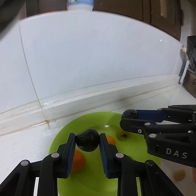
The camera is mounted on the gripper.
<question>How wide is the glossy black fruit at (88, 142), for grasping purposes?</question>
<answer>1.0 inches</answer>
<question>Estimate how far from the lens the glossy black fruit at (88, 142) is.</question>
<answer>4.0 inches</answer>
